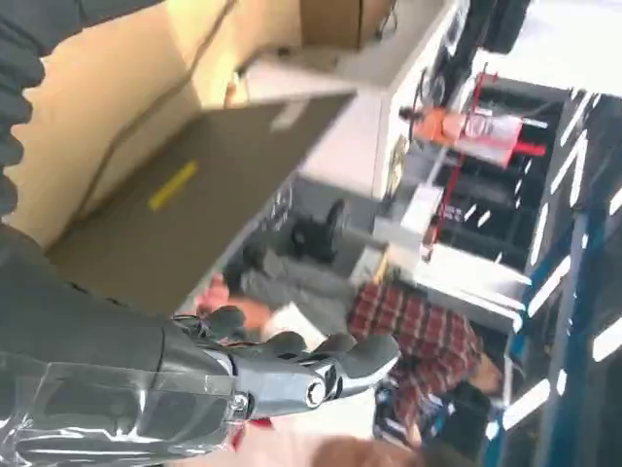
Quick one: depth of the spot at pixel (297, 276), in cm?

236 cm

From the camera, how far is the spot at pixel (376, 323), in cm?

216 cm

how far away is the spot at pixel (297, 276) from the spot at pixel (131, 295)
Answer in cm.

204 cm

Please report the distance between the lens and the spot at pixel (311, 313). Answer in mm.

2137 mm

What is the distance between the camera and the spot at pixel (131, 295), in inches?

13 in

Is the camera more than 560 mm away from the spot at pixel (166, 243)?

no

